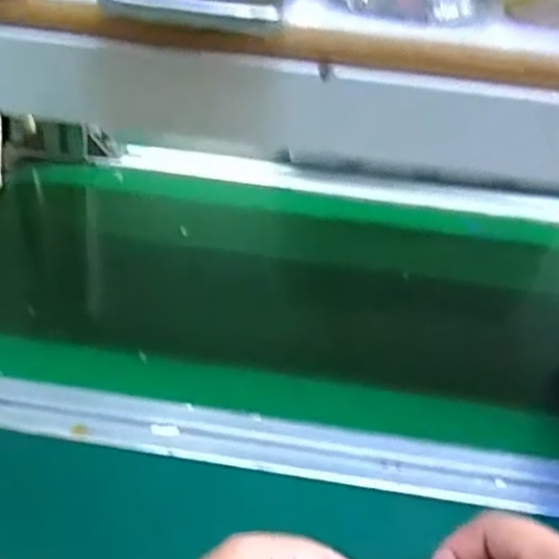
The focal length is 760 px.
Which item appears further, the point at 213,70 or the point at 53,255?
the point at 53,255

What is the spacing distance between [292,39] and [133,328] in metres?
0.546

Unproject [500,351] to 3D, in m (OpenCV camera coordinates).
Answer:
(0.207, 0.070, 0.734)

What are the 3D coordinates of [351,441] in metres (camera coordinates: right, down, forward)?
(0.044, 0.100, 0.465)

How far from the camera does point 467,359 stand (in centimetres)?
75.2

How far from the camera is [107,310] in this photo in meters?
0.833

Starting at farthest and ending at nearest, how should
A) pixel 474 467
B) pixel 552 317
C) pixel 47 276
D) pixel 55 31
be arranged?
pixel 47 276 > pixel 552 317 > pixel 474 467 > pixel 55 31

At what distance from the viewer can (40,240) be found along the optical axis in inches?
31.66

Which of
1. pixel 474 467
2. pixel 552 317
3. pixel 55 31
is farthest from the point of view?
pixel 552 317

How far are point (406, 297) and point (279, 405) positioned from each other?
29.3 centimetres

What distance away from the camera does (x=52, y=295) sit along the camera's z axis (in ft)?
2.680

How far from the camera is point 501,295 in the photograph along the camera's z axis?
2.365ft

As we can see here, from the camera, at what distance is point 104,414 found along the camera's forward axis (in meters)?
0.452

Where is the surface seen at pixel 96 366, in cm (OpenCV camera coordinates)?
(-12.2, 5.8, 49.3)

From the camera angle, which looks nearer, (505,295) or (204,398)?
(204,398)

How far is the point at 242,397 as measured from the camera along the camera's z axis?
506 mm

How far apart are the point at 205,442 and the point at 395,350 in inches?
14.72

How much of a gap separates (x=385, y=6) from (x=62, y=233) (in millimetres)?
544

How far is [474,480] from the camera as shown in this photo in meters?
0.458

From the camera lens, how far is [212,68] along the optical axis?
1.140 feet

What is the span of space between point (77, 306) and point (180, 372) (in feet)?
1.190

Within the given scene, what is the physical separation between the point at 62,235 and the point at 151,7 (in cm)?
54.0

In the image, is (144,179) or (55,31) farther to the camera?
(144,179)
